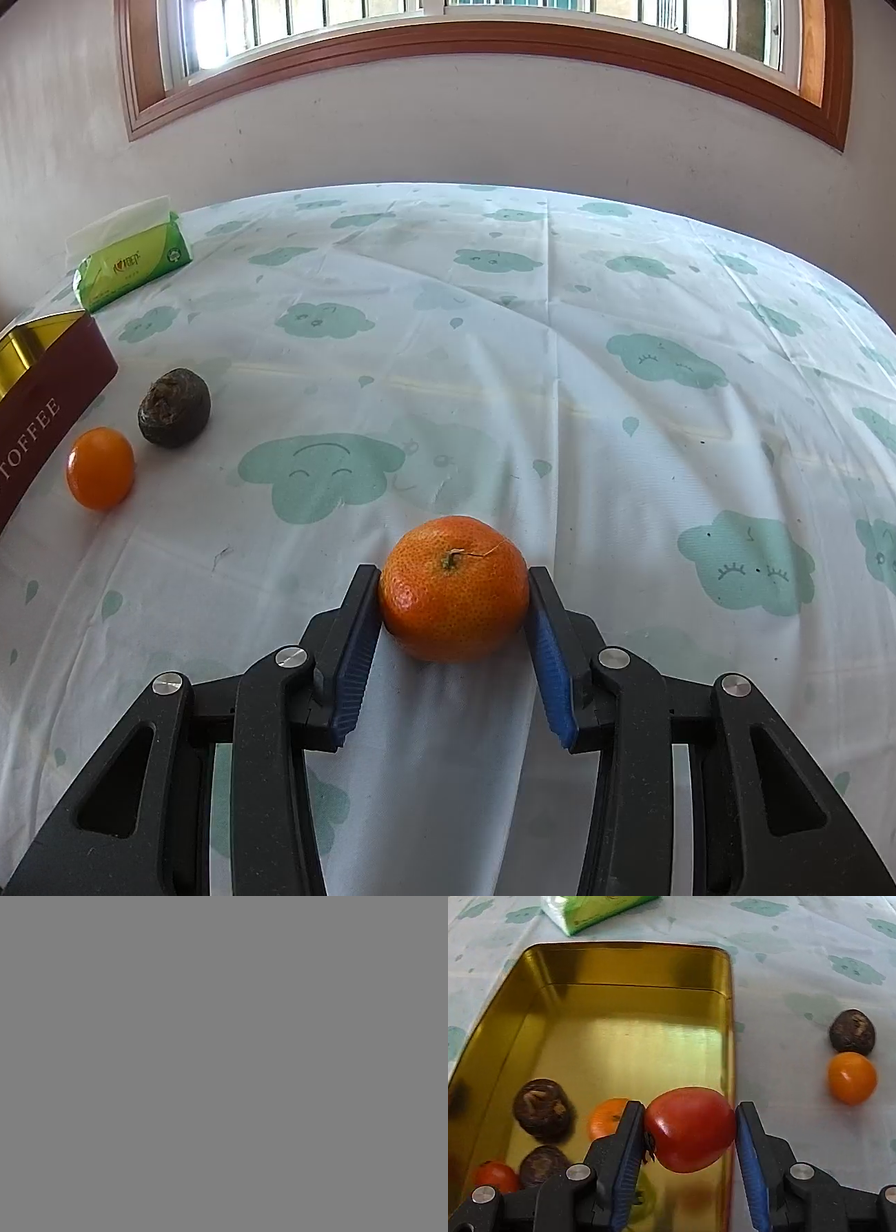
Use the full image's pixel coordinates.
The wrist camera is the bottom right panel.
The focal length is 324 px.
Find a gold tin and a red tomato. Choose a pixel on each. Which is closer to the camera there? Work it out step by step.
Gold tin: pixel (609, 1008), depth ≈ 27.0 cm
Red tomato: pixel (692, 1128), depth ≈ 10.4 cm
Depths: 10.4 < 27.0
Closer: red tomato
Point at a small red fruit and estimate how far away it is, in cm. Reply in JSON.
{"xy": [496, 1176], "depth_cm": 15.2}
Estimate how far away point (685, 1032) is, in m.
0.26
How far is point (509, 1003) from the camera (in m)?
0.23
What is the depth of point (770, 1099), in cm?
22.0
